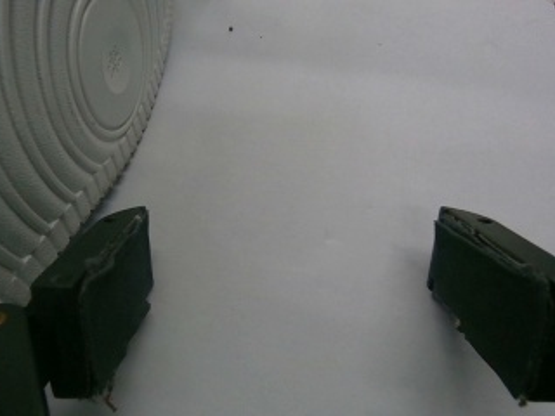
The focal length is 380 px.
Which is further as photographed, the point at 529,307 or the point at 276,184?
the point at 276,184

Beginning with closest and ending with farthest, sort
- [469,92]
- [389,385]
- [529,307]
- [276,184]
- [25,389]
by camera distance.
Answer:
[25,389] → [529,307] → [389,385] → [276,184] → [469,92]

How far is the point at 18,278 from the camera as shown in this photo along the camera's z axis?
0.078 m

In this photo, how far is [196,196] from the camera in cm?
11.8

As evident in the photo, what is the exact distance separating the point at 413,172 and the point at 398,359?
0.059 metres

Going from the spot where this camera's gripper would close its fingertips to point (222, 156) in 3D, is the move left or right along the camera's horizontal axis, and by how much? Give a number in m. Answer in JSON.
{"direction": "left", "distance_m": 0.021}

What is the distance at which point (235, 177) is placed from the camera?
12.2 cm

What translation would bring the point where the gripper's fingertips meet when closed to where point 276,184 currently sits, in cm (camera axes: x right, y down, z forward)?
(-0.3, -1.4, 0.8)

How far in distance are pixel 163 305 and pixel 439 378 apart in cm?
7.0

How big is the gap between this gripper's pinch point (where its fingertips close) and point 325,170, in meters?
0.025

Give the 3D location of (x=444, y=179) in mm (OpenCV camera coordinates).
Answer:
(54, -9, 124)

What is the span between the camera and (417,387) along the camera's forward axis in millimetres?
94

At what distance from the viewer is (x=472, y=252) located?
0.077 meters

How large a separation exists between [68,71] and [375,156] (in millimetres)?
93

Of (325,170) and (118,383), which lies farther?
(325,170)

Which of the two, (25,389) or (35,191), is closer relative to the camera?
(25,389)

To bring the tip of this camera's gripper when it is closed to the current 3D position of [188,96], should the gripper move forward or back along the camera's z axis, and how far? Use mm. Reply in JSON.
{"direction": "forward", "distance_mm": 26}

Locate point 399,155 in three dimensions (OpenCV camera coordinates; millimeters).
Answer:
(41, -18, 128)

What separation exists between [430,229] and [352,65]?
0.243 feet

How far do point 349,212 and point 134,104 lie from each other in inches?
2.97

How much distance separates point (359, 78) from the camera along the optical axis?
0.145 metres

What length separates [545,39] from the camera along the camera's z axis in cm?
15.9

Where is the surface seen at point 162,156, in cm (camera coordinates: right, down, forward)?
(-3.9, -1.7, 12.5)

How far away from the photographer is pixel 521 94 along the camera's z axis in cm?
14.3

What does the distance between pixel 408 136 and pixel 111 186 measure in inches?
3.96

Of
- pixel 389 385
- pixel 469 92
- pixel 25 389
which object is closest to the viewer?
pixel 25 389

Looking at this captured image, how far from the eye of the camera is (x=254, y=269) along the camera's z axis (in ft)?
0.311
